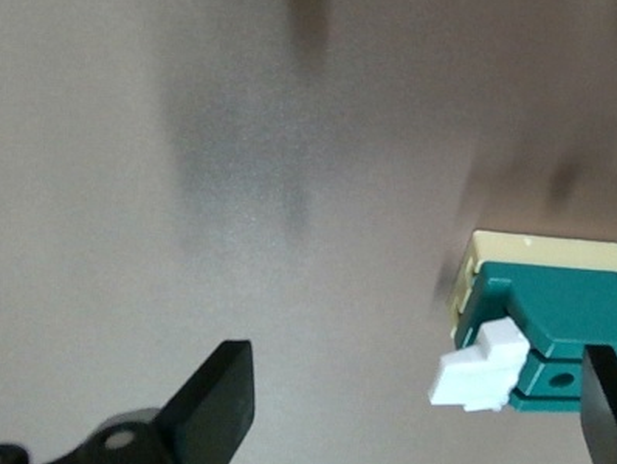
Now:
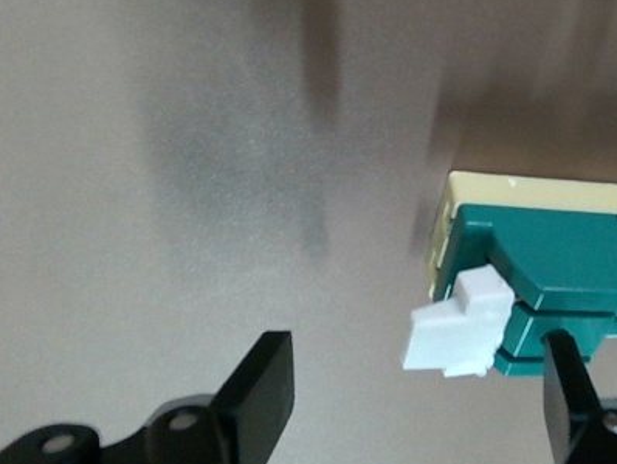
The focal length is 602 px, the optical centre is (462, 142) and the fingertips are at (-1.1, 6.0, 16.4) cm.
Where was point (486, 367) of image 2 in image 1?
[502, 404]
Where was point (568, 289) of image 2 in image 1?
[574, 340]
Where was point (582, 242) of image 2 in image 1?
[587, 297]
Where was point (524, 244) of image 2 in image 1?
[538, 299]
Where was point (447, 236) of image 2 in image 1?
[470, 287]
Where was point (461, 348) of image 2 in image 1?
[481, 388]
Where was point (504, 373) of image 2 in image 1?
[517, 409]
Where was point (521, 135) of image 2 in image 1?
[538, 201]
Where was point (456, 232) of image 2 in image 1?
[479, 285]
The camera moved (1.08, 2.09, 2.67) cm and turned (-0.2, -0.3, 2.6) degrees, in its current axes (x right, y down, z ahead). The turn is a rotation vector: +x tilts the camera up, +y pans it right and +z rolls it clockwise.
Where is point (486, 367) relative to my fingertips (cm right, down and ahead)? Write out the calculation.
In image 1: (502, 404)
Lens distortion: small
Corrected for the turn = (502, 404) rotated by (0.2, 0.3, -2.6) degrees = (517, 399)
Shift in y = 399 - 367 = 32 px
Pixels from centre = 399 - 142 = 257 px
Depth = (focal length * move down - pixels from centre * move ahead) / shift = (602 * 2.09 - 257 * 2.67) / 32 = (1258.18 - 686.19) / 32 = 571.99 / 32 = 17.9 cm
Right of the camera = (x - centre x) * depth / focal length = (486 - 462) * 17.9 / 602 = 0.7 cm
Down from the camera = (y - centre y) * depth / focal length = (367 - 142) * 17.9 / 602 = 6.7 cm
From the fingertips = (right, down, depth) - fingertips = (0.7, 6.7, 17.9) - (-1.1, 6.0, 16.4) = (1.8, 0.7, 1.5) cm
Would closing now pinch that exact spot? maybe
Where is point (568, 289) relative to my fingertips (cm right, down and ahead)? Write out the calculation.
In image 1: (574, 340)
Lens distortion: small
Corrected for the turn = (574, 340) rotated by (0.2, 0.3, -2.6) degrees = (586, 333)
Shift in y = 333 - 289 = 44 px
Pixels from centre = 333 - 142 = 191 px
Depth = (focal length * move down - pixels from centre * move ahead) / shift = (602 * 2.09 - 191 * 2.67) / 44 = (1258.18 - 509.97) / 44 = 748.21 / 44 = 17.0 cm
Right of the camera = (x - centre x) * depth / focal length = (568 - 462) * 17.0 / 602 = 3.0 cm
Down from the camera = (y - centre y) * depth / focal length = (289 - 142) * 17.0 / 602 = 4.2 cm
From the fingertips = (right, down, depth) - fingertips = (3.0, 4.2, 17.0) - (-1.1, 6.0, 16.4) = (4.1, -1.8, 0.6) cm
Would closing now pinch that exact spot? maybe
